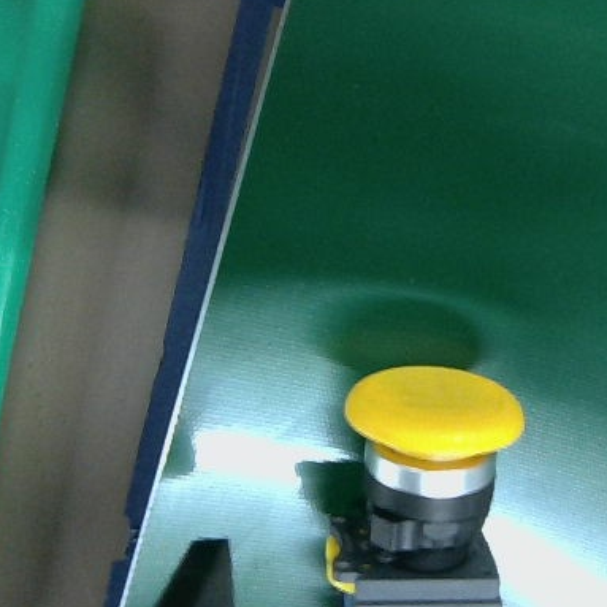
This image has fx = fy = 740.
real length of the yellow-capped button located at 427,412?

Approx. 39 mm.

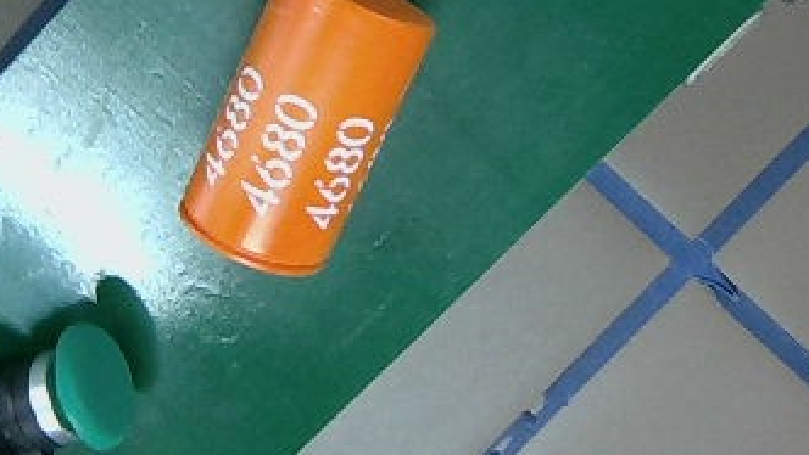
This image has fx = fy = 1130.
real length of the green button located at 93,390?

Approx. 40 mm.

